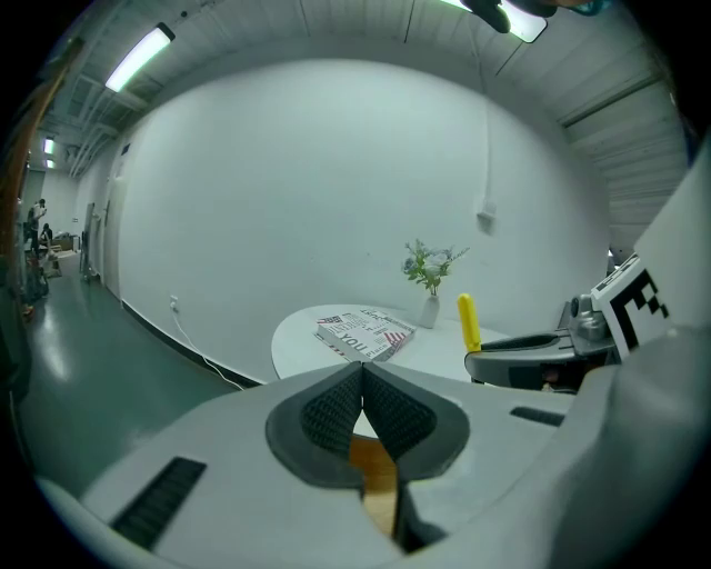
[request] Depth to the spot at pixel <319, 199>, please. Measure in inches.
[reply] Approximately 27.4 inches
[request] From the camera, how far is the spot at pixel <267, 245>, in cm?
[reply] Approximately 72.8 centimeters
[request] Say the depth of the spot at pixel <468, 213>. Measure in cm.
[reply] Approximately 69.2 centimeters
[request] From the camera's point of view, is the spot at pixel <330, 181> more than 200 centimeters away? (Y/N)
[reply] N
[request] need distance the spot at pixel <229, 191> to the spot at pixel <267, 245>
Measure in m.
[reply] Approximately 0.391 meters
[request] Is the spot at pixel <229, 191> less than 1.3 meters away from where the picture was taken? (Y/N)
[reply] Y
